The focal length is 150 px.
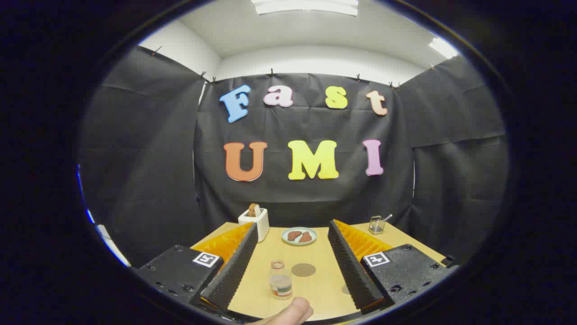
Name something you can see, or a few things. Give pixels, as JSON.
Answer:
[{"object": "desk", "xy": [315, 289]}]

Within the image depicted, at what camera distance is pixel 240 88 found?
1054 millimetres

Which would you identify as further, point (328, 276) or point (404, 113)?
point (404, 113)

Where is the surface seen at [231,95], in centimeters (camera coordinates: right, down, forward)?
(-52.7, -71.9, 105.0)

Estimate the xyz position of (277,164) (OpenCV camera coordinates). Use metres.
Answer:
(-0.102, -0.029, 0.995)

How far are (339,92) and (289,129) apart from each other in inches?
22.95

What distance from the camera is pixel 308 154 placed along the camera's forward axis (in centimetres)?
100.2

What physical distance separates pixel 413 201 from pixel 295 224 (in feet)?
3.33

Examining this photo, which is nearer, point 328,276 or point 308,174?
point 328,276

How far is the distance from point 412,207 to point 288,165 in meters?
1.13

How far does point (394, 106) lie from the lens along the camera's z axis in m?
1.02

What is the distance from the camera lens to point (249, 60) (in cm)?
113.4

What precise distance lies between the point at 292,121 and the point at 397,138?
34.98 inches

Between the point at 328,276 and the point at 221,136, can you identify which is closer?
the point at 328,276

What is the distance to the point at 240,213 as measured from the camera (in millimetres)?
963

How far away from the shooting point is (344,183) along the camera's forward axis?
0.97 metres

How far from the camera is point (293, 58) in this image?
1120 mm

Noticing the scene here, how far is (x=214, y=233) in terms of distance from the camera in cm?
72.1
